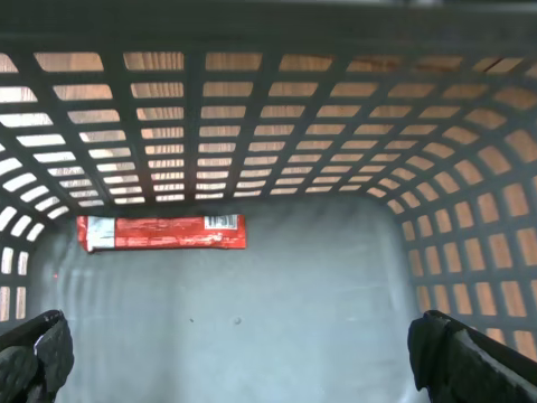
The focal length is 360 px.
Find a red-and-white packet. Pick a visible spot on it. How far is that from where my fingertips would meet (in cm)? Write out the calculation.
Where the fingertips would meet: pixel (242, 331), depth ~ 9.5 cm
Red-and-white packet: pixel (106, 234), depth ~ 33.0 cm
Ahead = object depth - fingertip depth = 33.0 - 9.5 = 23.5 cm
Right of the fingertips ~ -12.6 cm
Down from the fingertips ~ -0.5 cm
Total distance = sqrt(ahead**2 + right**2 + down**2) = sqrt(23.5**2 + (-12.6)**2 + (-0.5)**2) = 26.7 cm
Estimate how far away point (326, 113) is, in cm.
22.3
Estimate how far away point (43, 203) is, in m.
0.292
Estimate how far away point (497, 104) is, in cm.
22.8
